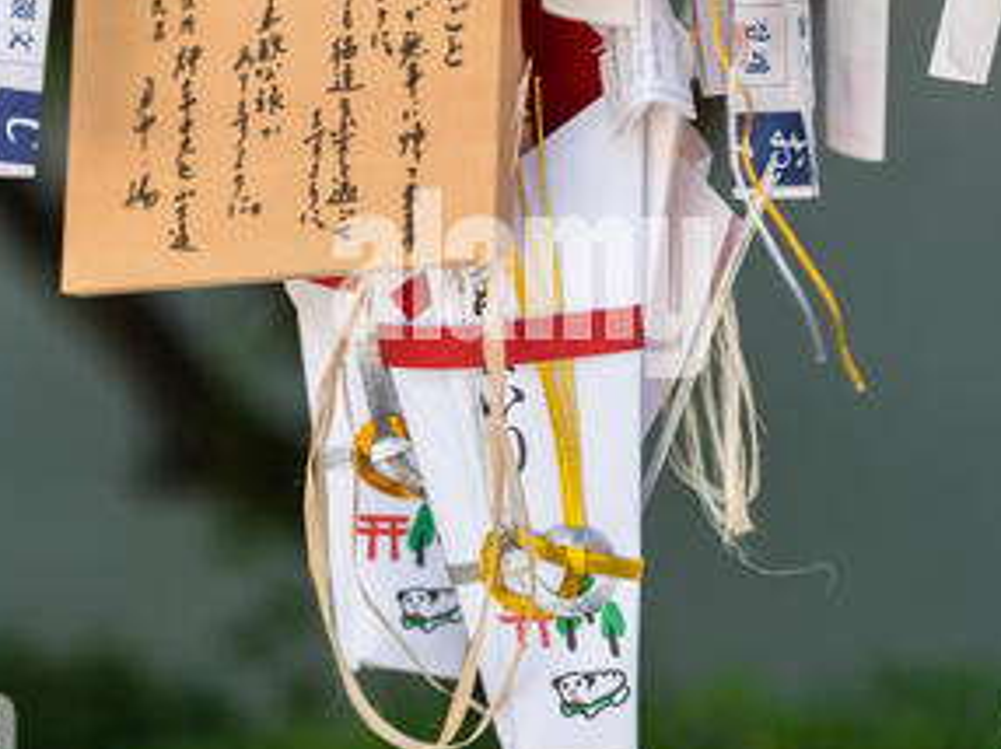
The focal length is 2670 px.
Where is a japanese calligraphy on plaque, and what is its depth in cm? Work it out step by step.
Position in the image: (288, 106)
Opposite edges: (68, 176), (519, 33)
Apparent span = sqrt((519 - 68)^2 + (176 - 33)^2) = 473 px
Physical span ≈ 13.5 cm
Depth = focal length * physical span / apparent span = 2670 * 13.5 / 473 = 76.2 cm
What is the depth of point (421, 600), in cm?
82.8
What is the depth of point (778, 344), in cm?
107.9
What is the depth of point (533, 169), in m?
0.774
